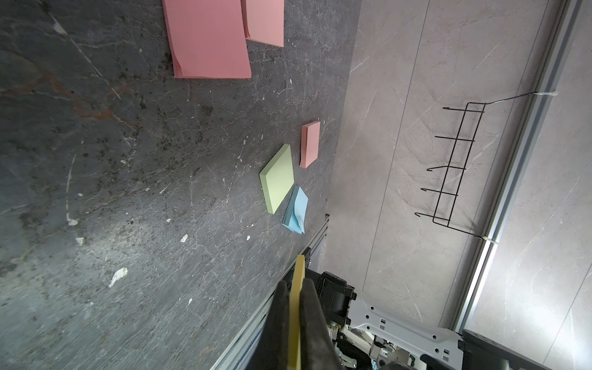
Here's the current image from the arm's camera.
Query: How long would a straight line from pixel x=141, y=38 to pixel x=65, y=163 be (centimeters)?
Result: 8.0
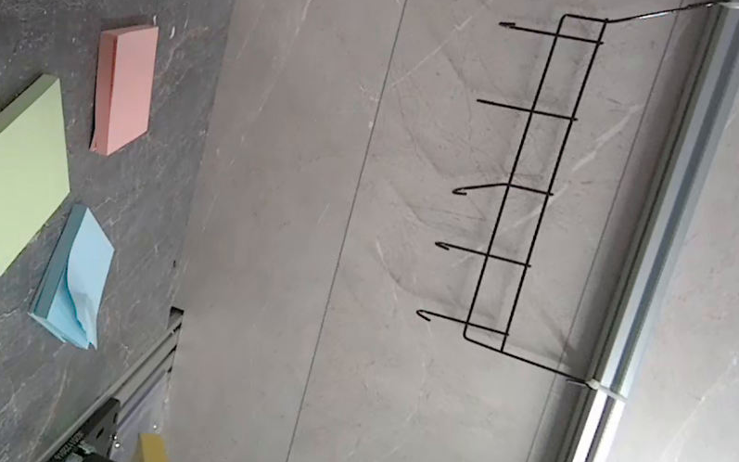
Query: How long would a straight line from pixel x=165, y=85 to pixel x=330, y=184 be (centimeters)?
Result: 29.1
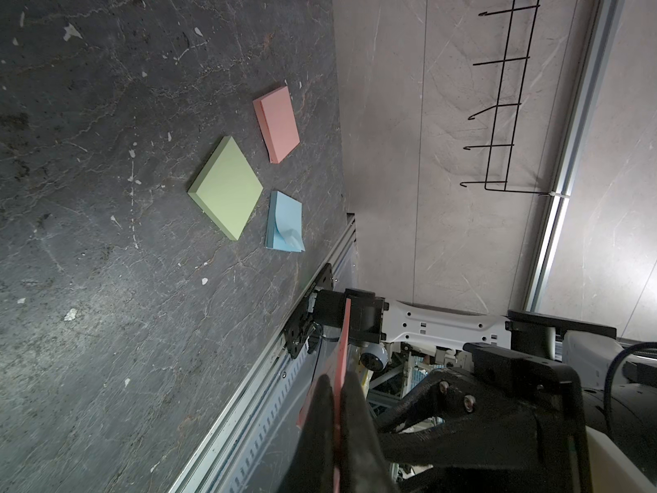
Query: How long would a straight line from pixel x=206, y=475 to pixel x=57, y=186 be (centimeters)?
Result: 31.4
